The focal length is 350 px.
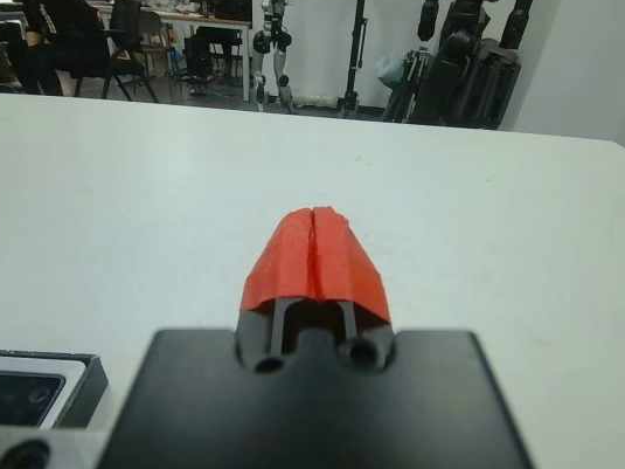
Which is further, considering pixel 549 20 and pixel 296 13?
pixel 296 13

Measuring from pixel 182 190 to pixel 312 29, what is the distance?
9.988ft

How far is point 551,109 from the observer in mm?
2099

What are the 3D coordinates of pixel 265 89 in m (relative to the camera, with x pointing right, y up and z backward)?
(-0.383, 1.182, -2.900)

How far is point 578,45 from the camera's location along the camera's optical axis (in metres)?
1.918

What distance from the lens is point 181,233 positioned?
287 millimetres

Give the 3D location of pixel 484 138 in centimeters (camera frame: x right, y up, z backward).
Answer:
(30.9, 17.2, -63.6)

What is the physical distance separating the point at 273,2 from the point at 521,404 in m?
2.953

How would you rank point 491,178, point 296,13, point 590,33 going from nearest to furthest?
point 491,178
point 590,33
point 296,13

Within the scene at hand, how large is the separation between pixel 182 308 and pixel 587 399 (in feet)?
0.757

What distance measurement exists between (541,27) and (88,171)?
2617 mm

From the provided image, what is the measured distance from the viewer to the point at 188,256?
25.9 centimetres

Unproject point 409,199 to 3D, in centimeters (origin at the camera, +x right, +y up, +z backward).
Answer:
(10.5, 3.8, -38.0)

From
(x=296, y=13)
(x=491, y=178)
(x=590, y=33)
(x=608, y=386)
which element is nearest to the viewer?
(x=608, y=386)

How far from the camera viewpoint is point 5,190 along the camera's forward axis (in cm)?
32.7

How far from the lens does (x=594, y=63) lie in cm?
186.4

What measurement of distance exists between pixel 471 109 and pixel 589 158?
187.8 centimetres

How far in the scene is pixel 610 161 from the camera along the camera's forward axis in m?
0.573

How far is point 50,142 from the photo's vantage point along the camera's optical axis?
44.4cm

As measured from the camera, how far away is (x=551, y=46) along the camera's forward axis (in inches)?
81.01

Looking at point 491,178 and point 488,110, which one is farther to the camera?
point 488,110

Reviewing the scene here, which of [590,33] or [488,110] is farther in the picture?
[488,110]

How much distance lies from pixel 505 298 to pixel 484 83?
2357 millimetres
